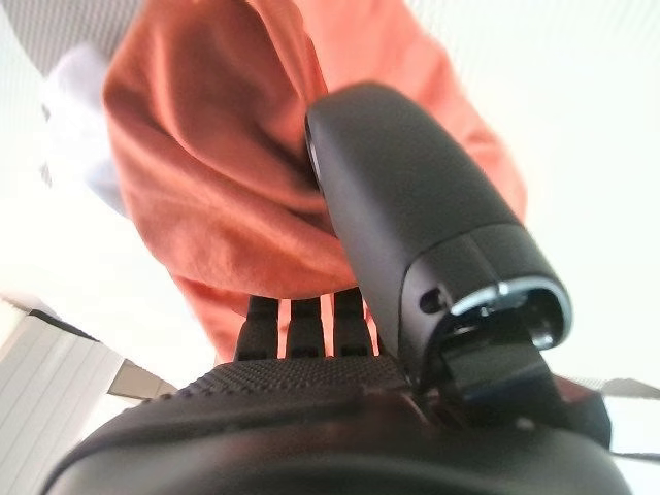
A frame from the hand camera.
Q1. distance pixel column 294, row 277 and pixel column 287, row 185
Measure in centimeters.
A1. 3.4

Q2. What's the depth of pixel column 287, row 185 in this frame? Measure in centimeters.
A2. 11.5

Q3. which is deeper pixel column 294, row 277 or pixel column 540, row 228
A3. pixel column 540, row 228

Q4. distance from pixel column 330, row 34 to pixel column 540, row 228? Measure in centimeters.
A4. 18.4

